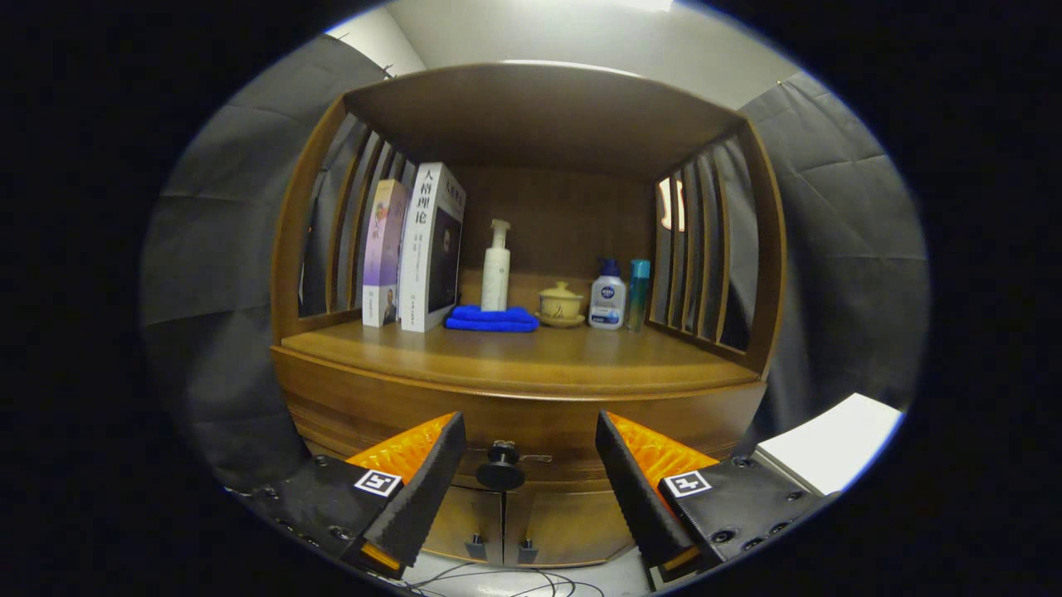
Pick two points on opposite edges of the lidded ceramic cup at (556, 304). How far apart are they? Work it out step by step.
True size ≈ 7.2 cm
Edges: (539, 304), (583, 304)
Size in the image = 583 - 539 = 44 px
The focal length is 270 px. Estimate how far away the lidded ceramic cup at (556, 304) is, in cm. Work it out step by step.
Distance = focal length * true size / size in the image = 270 * 7.2 / 44 = 44.2 cm
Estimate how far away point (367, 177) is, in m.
0.311
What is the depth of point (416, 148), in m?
0.391
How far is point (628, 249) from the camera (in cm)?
53.7
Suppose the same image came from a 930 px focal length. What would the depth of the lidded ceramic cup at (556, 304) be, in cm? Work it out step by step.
Distance = focal length * true size / size in the image = 930 * 7.2 / 44 = 152.2 cm
